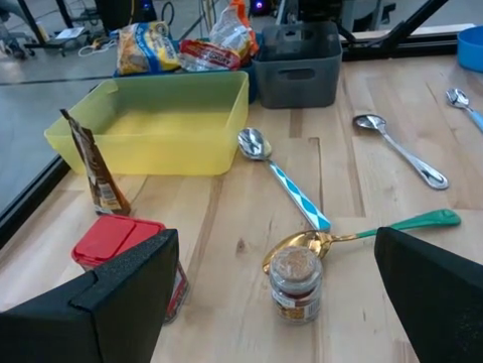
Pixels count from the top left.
**Question:** Would pushing the red-lidded jar at (111, 238) toward the gripper mean moving it leftward in the camera's view?
1: no
2: yes
**Answer:** 1

**Question:** Turn this picture through a half turn: is the red-lidded jar at (111, 238) then on the right or left of it?
1: left
2: right
**Answer:** 2

